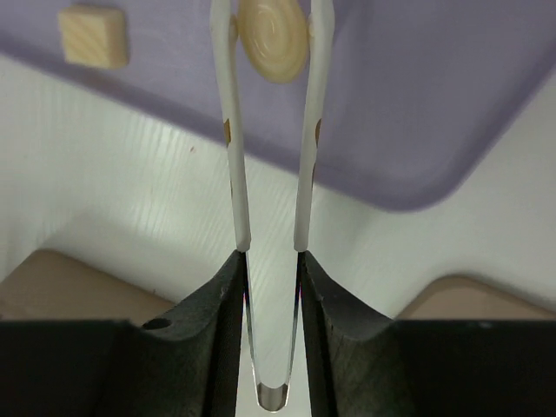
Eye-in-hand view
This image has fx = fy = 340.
**I need the actual distance from the spot at x=492, y=301 to the spot at x=221, y=327, not the on-screen one. In meters, please.**
around 0.24 m

**Can you tell how far the spot at x=534, y=226 is from the camera? In meters, please.**
around 0.21 m

**Please compute the straight-line distance between the spot at x=502, y=231 and the spot at x=534, y=226. In meters, please.**
around 0.02 m

**Which one's further back, the spot at x=221, y=327 or the spot at x=453, y=174?**
the spot at x=453, y=174

**Please report the distance between the lens and the spot at x=492, y=301. In meters, please.**
around 0.24 m

**Compute the depth of the spot at x=290, y=254 in camera coordinates. In meters, please.**
around 0.25 m

**What distance separates the spot at x=327, y=195 from the camera? In meters, please.**
around 0.22 m

**Say the depth of the spot at x=502, y=231. In meters, please.**
around 0.22 m

